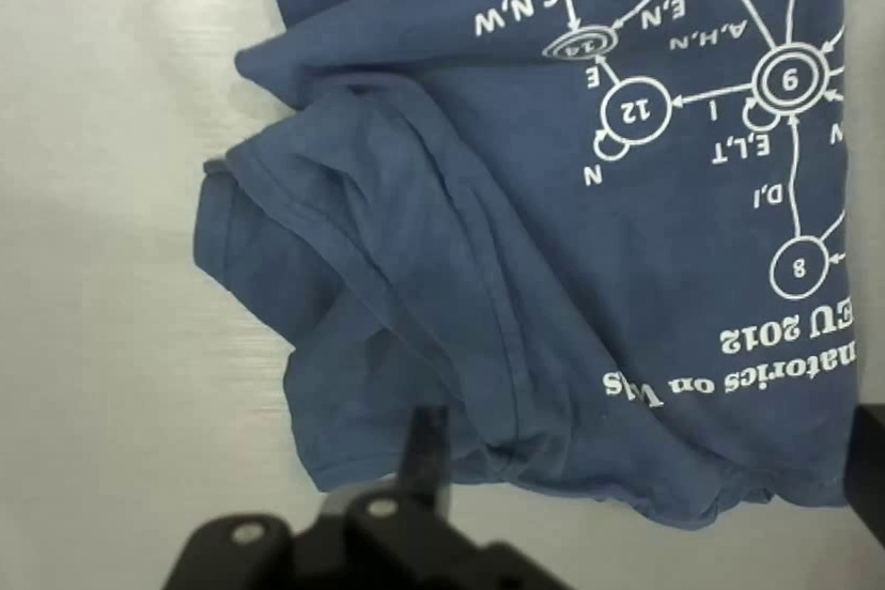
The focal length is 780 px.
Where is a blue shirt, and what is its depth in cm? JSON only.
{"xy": [577, 258], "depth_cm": 33.6}
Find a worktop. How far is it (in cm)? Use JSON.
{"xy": [75, 430], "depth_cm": 41.4}
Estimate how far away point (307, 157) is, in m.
0.308
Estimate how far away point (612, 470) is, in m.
0.362
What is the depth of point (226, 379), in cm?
40.1
